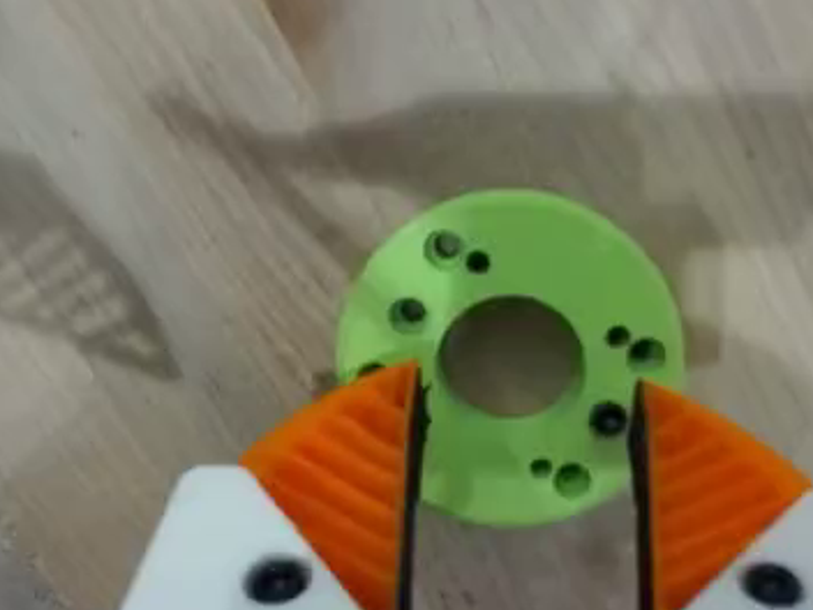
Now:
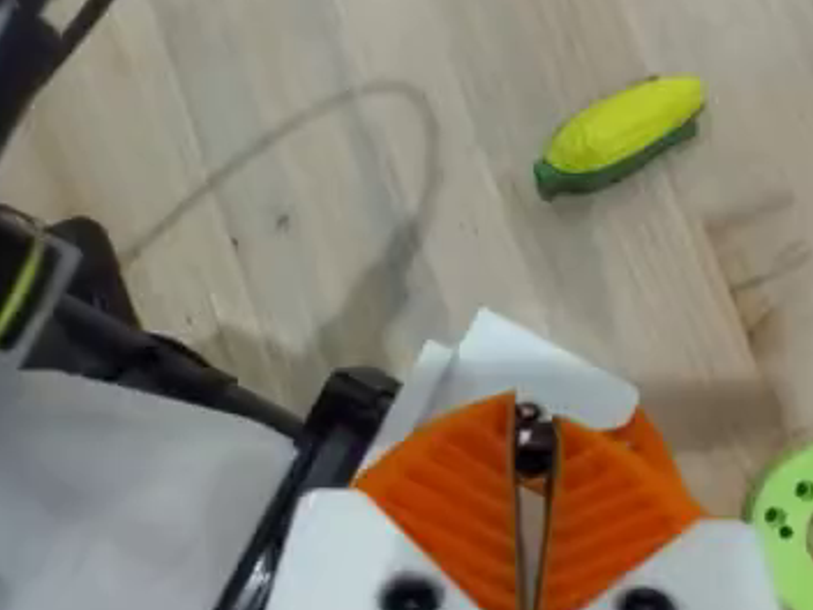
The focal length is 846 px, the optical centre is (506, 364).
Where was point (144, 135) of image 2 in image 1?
out of view
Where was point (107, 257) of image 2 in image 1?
out of view
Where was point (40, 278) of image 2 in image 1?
moved
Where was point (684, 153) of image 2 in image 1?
out of view
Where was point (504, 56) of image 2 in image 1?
out of view
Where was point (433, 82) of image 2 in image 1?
out of view
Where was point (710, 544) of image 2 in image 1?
on the gripper
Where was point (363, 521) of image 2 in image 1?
on the gripper
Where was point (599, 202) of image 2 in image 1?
out of view
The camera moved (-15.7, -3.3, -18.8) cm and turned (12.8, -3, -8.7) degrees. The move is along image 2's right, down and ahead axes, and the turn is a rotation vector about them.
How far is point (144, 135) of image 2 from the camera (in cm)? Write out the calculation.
Same point in image 1: out of view, so can't triangulate
Estimated depth ≈ 44.0 cm
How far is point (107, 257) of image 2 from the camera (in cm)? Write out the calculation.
Same point in image 1: out of view, so can't triangulate
Estimated depth ≈ 43.3 cm
